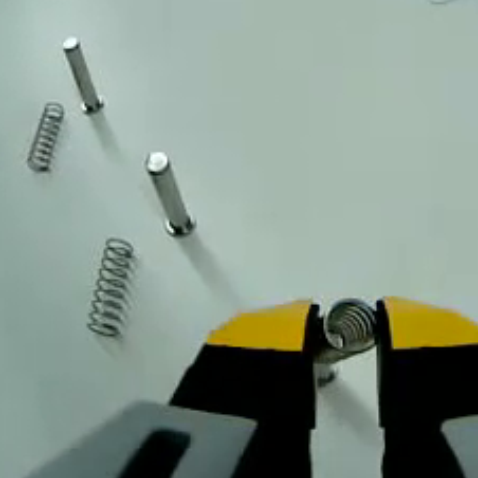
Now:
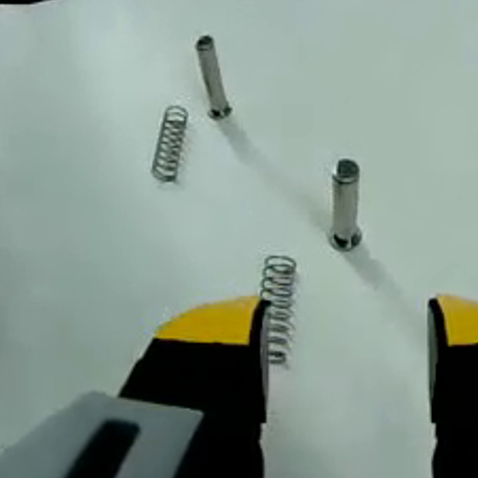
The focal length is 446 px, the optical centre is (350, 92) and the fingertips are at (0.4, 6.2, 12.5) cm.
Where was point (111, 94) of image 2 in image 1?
[8, 90]
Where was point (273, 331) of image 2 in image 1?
[109, 306]
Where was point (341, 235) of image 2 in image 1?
[175, 223]
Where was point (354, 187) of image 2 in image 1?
[170, 178]
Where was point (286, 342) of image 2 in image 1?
[120, 318]
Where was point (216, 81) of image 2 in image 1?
[86, 79]
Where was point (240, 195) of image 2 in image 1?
[102, 185]
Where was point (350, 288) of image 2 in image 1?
[185, 274]
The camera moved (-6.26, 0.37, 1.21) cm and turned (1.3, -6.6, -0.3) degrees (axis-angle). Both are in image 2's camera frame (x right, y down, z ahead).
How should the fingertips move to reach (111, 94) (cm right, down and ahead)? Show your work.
Same point in image 1: (8, 90)
Lens distortion: too large to triangulate
Depth ≈ 30.2 cm
Right of the camera ≈ -18.1 cm
Down from the camera ≈ 0.1 cm
From the fingertips = (right, down, depth) - fingertips = (-18.1, 0.1, 30.2) - (0.4, 6.2, 12.5) = (-18.5, -6.1, 17.7) cm
Between the fingers? no
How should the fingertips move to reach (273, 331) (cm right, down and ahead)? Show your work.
Same point in image 1: (109, 306)
Lens distortion: too large to triangulate
Depth ≈ 18.1 cm
Right of the camera ≈ -3.5 cm
Down from the camera ≈ 10.9 cm
From the fingertips = (right, down, depth) - fingertips = (-3.5, 10.9, 18.1) - (0.4, 6.2, 12.5) = (-3.9, 4.7, 5.6) cm
Between the fingers? no
